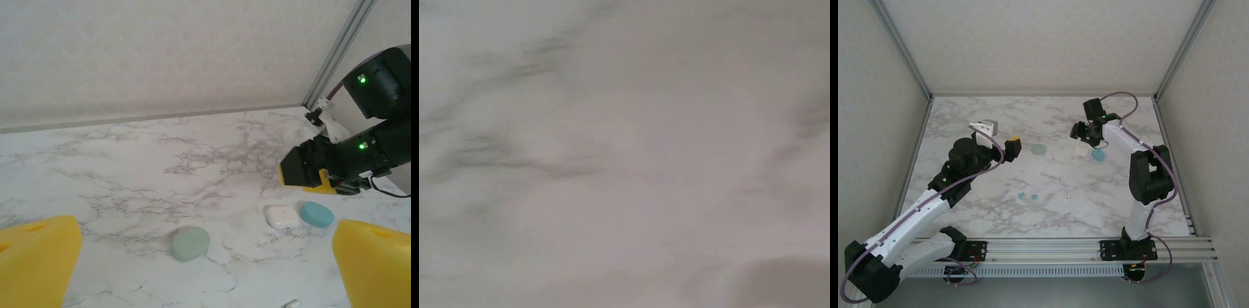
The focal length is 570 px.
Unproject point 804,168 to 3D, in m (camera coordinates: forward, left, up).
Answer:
(0.160, -0.052, -0.004)

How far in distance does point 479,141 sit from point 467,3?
47 millimetres

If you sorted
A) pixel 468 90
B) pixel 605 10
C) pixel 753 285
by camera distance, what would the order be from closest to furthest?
pixel 753 285
pixel 605 10
pixel 468 90

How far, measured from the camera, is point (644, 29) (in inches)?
7.19

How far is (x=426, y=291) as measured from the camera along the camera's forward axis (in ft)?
0.718

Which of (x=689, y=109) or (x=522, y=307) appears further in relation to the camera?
(x=522, y=307)

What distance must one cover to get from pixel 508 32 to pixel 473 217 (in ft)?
0.214

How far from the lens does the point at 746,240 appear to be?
0.167 metres

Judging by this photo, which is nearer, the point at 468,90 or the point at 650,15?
the point at 650,15

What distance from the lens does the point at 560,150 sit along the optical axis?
7.68 inches

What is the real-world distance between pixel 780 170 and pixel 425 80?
13.2 centimetres

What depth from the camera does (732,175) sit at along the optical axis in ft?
0.555

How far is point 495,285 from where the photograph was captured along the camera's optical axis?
0.206 meters

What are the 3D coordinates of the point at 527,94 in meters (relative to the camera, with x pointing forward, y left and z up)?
(0.201, 0.032, 0.019)

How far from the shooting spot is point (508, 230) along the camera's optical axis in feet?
0.668

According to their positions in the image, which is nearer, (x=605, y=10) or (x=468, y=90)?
(x=605, y=10)

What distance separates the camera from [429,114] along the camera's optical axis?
8.60 inches

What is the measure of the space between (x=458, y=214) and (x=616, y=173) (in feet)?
0.211

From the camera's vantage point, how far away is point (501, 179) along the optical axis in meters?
0.205

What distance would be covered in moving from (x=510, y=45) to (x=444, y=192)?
0.058 metres

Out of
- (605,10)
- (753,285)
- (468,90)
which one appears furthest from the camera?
(468,90)

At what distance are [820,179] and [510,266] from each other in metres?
0.110

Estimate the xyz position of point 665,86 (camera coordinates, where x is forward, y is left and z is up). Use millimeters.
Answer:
(179, -13, 21)
